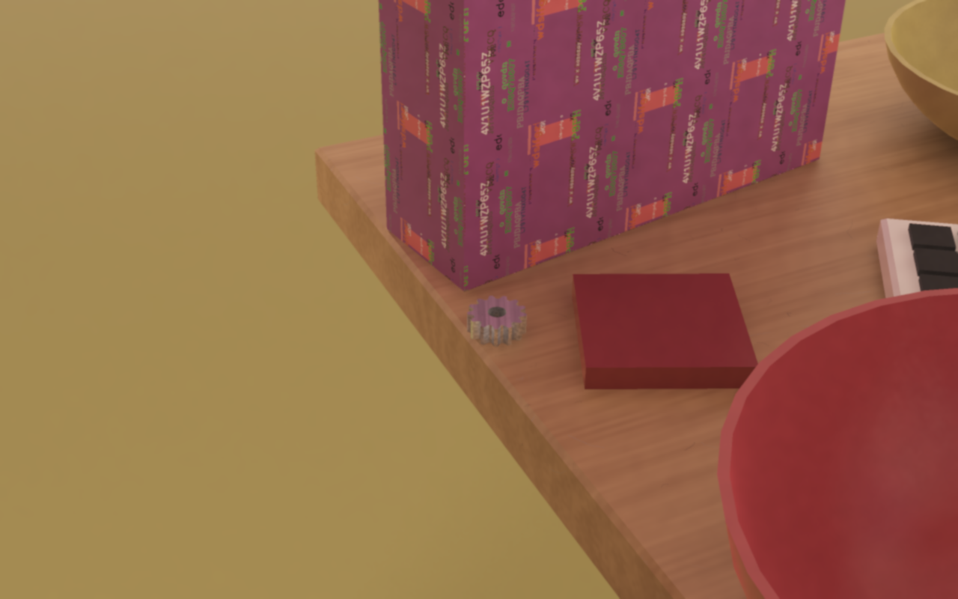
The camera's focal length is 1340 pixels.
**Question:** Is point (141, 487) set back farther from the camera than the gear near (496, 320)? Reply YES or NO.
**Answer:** YES

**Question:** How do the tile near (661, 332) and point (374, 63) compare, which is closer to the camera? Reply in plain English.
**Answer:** The tile near (661, 332) is in front.

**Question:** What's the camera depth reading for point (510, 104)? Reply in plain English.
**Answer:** 48.9 cm or so.

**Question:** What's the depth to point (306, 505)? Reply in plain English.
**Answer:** The depth is 148.0 cm.

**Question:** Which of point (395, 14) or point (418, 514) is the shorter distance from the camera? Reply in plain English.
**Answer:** Point (395, 14) is closer to the camera.

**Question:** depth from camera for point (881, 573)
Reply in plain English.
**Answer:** 38.4 cm or so.

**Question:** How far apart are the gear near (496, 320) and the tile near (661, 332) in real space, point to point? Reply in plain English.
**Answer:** 6.0 cm

